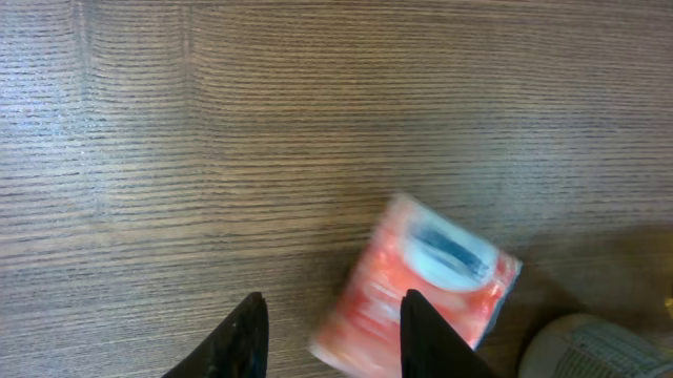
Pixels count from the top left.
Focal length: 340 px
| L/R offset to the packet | 0.038 meters to the right |
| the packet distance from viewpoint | 0.143 meters |
